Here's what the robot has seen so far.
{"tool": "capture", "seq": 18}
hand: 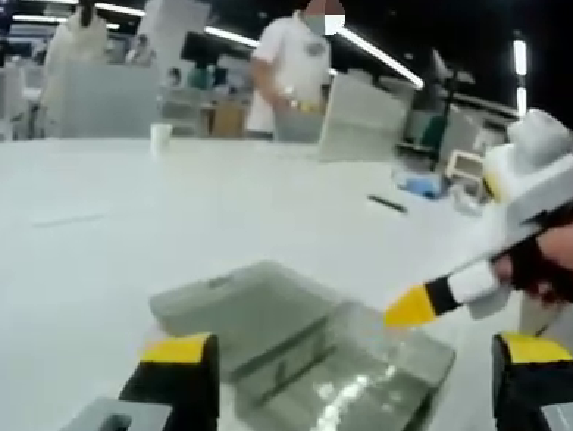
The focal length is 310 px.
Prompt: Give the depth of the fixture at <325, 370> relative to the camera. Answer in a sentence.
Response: Its depth is about 263 mm.

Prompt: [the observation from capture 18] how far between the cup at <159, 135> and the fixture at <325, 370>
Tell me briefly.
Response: Just about 819 mm.

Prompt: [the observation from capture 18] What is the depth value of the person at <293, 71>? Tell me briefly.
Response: Roughly 1574 mm.

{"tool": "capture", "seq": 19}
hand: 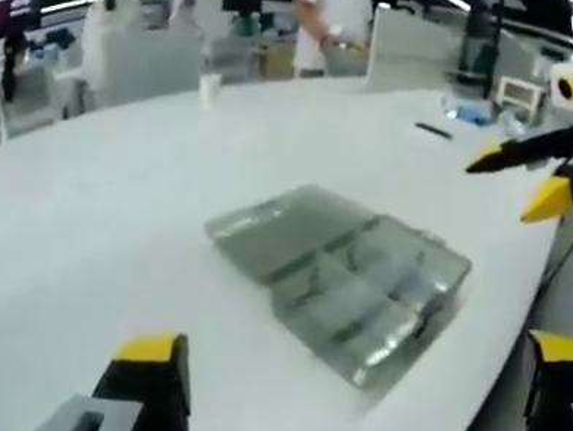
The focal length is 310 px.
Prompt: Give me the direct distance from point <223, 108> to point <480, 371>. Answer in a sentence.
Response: It's about 872 mm.

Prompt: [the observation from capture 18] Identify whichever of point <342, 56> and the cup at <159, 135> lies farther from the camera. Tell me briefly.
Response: Point <342, 56>.

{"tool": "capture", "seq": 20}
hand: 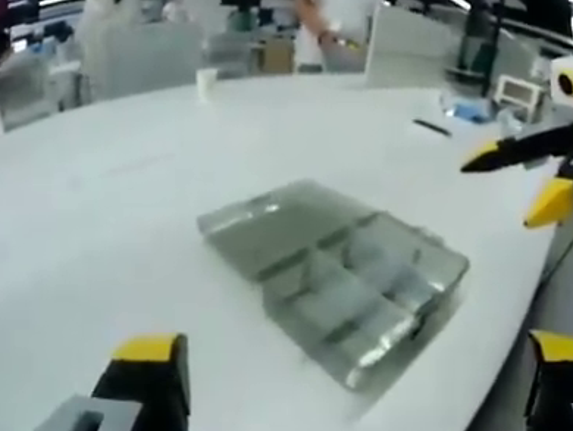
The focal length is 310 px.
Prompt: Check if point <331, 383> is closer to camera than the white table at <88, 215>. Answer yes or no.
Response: Yes.

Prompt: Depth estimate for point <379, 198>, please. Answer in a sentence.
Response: It's roughly 442 mm from the lens.

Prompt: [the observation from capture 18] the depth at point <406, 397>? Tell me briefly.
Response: Somewhere near 234 mm.

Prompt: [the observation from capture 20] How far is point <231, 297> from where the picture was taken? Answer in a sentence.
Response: It's 285 mm away.

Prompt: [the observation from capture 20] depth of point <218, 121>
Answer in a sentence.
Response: Its depth is about 705 mm.

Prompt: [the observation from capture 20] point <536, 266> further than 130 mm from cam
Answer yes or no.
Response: Yes.

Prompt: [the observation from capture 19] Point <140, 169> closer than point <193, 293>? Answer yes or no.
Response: No.

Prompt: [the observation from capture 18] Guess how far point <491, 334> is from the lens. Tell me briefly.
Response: 327 mm, roughly.

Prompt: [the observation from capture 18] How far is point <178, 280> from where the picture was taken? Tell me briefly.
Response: 353 mm.

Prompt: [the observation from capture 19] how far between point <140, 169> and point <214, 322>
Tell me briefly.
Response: Around 367 mm, point to point.

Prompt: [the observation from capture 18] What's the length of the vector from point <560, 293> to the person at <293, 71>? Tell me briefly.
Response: Best guess: 1651 mm.

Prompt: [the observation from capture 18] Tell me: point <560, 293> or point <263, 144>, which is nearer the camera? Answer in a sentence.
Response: I'd say point <560, 293>.

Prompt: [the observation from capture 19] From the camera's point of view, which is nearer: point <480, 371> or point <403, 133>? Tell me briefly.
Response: Looks like point <480, 371>.

